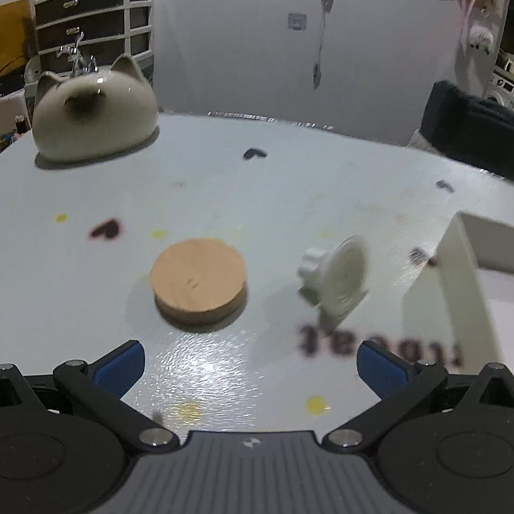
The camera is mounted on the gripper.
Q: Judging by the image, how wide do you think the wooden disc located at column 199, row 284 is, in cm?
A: 6 centimetres
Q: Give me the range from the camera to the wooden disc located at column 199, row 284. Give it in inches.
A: 8 inches
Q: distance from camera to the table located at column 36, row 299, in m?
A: 0.21 metres
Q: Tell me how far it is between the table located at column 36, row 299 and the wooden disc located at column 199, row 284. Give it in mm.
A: 134 millimetres
